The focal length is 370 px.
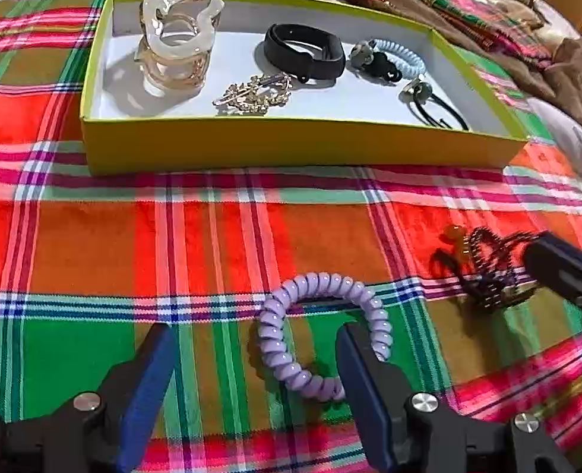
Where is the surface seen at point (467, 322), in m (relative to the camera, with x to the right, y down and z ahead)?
(0.087, 0.041, 0.160)

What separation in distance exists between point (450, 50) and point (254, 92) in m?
0.200

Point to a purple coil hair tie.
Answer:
(318, 333)

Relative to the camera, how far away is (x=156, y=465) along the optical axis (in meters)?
0.097

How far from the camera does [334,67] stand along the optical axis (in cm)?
21.6

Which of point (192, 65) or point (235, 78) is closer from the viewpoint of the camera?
point (192, 65)

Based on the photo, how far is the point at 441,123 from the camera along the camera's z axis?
0.242 metres

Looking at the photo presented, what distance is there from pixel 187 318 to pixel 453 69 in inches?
11.54

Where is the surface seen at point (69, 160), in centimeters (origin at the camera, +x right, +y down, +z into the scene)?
(-10.2, -3.6, 14.5)

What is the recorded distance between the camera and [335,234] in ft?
0.543

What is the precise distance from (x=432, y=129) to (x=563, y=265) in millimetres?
97

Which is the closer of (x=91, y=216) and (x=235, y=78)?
(x=91, y=216)

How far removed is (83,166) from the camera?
14.6cm

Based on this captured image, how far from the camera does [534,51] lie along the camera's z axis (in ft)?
2.213

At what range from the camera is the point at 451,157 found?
0.210 meters

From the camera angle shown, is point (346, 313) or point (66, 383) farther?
point (346, 313)

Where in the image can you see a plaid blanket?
(21, 243)

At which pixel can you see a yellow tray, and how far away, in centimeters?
(294, 142), 16.2 centimeters

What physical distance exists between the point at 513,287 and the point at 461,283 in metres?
0.041

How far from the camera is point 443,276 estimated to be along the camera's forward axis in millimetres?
170
